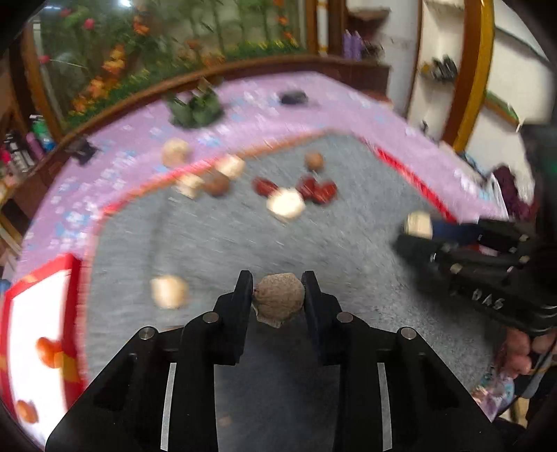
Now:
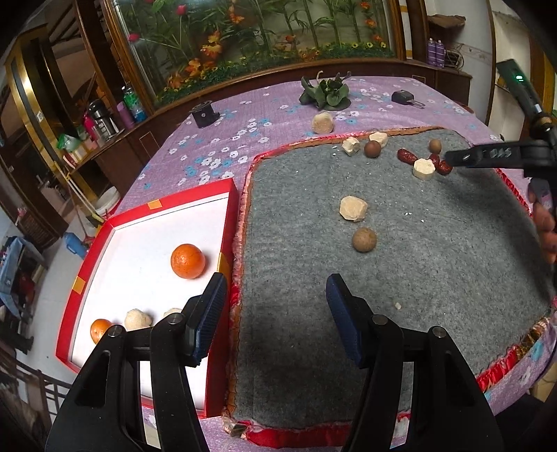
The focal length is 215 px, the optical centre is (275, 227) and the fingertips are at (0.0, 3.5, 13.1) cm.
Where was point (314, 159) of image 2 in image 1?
[149, 211]
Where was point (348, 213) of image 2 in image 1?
[160, 301]
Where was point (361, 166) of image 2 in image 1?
[201, 213]
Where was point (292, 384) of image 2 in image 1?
out of view
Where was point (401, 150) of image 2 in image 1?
[257, 179]
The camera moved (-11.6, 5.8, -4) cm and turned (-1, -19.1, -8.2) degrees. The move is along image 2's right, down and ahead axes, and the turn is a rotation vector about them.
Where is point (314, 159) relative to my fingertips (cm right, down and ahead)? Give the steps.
Match in image 1: (149, 211)
Lens distortion: too large to triangulate
Estimated depth ~ 28.8 cm
Right of the camera ~ 5.5 cm
Down from the camera ~ -9.6 cm
From the fingertips = (right, down, depth) - fingertips = (5.5, -9.6, 28.8) - (0.0, 3.5, 13.1) = (5.5, -13.1, 15.7) cm
Between the fingers? no
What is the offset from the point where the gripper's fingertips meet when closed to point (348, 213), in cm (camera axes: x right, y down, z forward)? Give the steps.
Match in image 1: (160, 301)
Lens distortion: too large to triangulate
Estimated depth ~ 20.5 cm
Right of the camera ~ 7.3 cm
Down from the camera ~ -1.3 cm
From the fingertips = (right, down, depth) - fingertips = (7.3, -1.3, 20.5) - (0.0, 3.5, 13.1) = (7.3, -4.8, 7.4) cm
Between the fingers? no
